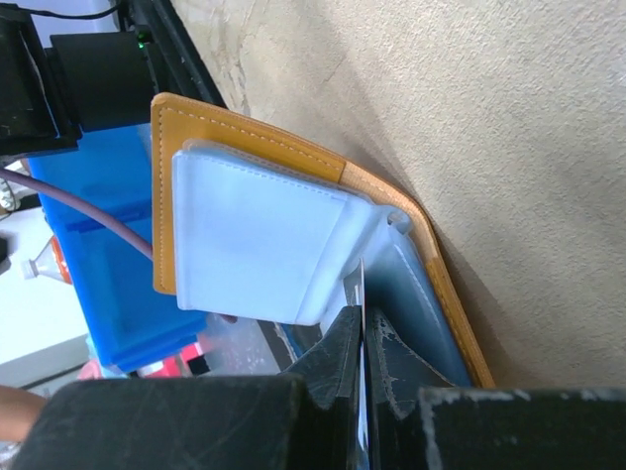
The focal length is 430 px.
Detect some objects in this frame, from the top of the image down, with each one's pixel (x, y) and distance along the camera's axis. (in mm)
1. plastic bottle: [51, 263], 716 mm
2. blue plastic bin: [132, 325], 446 mm

